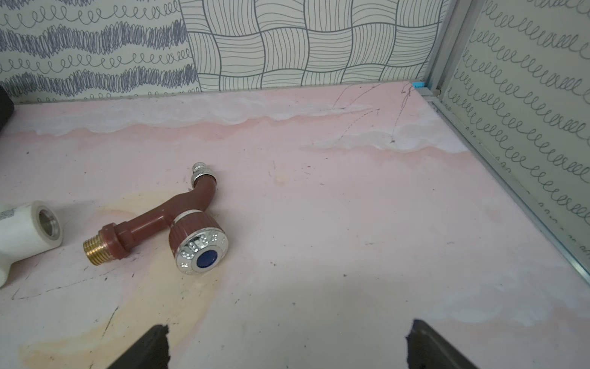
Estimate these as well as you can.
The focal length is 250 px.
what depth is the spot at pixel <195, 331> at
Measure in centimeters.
16.5 cm

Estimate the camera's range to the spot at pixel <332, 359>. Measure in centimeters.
15.7 cm

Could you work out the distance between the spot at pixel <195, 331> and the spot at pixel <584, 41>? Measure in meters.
0.417 m

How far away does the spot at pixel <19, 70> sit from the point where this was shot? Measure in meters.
0.357 m

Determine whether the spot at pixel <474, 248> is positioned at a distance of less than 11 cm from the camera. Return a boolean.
false

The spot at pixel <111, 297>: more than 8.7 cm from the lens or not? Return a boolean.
true

